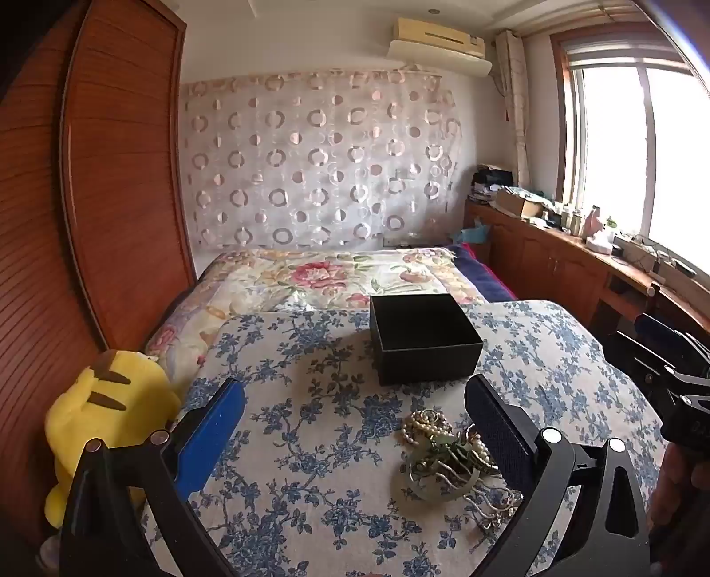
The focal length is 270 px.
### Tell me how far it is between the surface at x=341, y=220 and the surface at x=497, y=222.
1.24 metres.

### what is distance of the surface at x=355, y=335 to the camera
0.41 metres.

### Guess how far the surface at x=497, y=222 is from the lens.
1.80 metres.

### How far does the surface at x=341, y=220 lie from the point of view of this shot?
2.15 metres.

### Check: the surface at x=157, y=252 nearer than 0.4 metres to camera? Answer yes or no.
No.

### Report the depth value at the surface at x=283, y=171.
1.90 metres.

